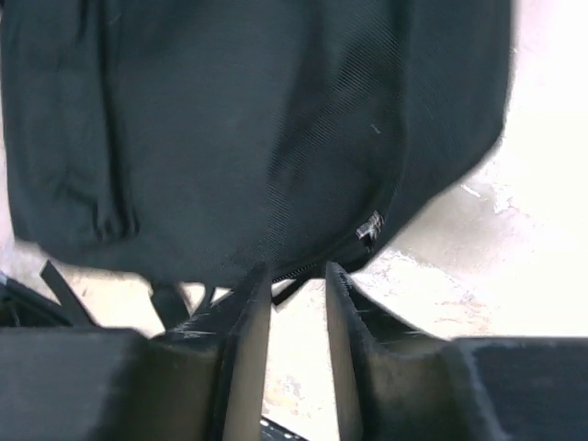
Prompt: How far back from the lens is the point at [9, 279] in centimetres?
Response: ~45.2 cm

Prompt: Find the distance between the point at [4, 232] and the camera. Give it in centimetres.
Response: ~44.7 cm

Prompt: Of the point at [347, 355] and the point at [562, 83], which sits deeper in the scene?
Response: the point at [562, 83]

